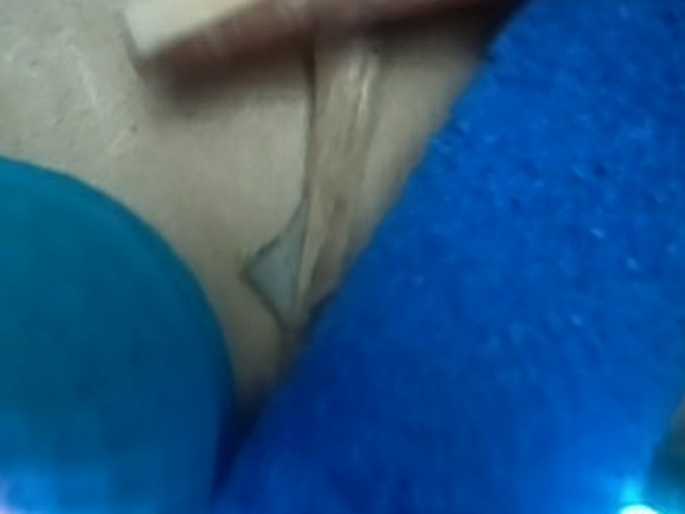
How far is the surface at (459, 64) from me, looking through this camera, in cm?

approx. 7.7 cm

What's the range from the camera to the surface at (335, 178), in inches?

approx. 3.0 in

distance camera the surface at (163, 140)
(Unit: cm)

approx. 7.4 cm

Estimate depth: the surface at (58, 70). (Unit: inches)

approx. 2.7 in

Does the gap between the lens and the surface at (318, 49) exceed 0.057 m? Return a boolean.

true

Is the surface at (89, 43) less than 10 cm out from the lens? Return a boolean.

true

